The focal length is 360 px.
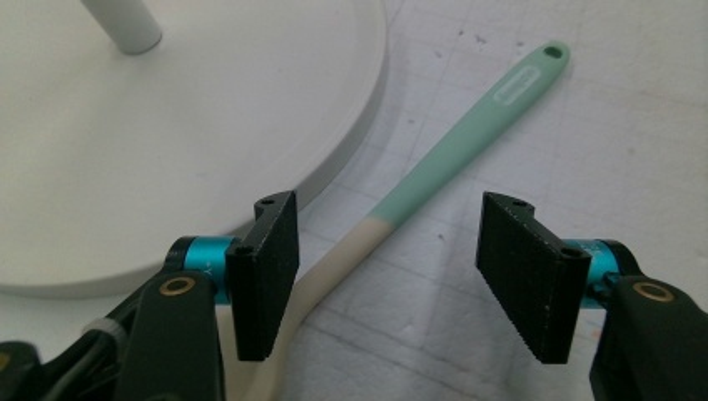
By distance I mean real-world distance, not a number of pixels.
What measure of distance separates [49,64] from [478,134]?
6.88 inches

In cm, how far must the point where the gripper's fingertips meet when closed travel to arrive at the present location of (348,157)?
3.1

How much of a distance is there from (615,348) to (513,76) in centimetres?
10.7

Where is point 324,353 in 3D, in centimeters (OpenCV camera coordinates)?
(-0.8, 4.3, 10.2)

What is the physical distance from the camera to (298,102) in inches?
5.18

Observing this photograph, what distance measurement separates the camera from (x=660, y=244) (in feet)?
0.364

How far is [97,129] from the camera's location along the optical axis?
0.131 m

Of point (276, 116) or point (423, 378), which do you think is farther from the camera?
point (276, 116)

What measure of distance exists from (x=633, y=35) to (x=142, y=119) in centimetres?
20.2

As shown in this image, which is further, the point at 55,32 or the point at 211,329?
the point at 55,32

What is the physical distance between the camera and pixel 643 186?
120 millimetres

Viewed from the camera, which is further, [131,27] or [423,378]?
[131,27]

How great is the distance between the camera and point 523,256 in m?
0.075

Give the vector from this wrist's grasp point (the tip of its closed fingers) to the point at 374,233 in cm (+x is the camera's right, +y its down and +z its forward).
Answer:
(-0.3, 0.3, 0.3)

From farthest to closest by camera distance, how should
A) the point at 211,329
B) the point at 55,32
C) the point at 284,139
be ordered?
the point at 55,32 > the point at 284,139 > the point at 211,329

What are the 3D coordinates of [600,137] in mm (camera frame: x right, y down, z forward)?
(89, -23, 130)

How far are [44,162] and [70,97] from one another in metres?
0.030

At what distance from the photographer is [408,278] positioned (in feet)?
0.363

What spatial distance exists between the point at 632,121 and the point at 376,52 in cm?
9.9

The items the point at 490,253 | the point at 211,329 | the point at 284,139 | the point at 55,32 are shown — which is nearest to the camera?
the point at 211,329

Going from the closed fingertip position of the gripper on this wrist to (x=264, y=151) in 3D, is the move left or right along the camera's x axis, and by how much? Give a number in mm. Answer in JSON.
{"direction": "left", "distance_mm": 40}

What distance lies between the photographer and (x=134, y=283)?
0.109m

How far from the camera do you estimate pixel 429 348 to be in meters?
0.101

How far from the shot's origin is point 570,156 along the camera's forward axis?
0.418ft

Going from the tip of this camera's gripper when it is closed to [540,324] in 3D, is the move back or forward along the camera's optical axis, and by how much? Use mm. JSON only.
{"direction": "back", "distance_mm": 44}

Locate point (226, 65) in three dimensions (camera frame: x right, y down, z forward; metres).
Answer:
(-0.051, -0.053, 0.143)

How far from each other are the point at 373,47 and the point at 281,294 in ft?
0.344
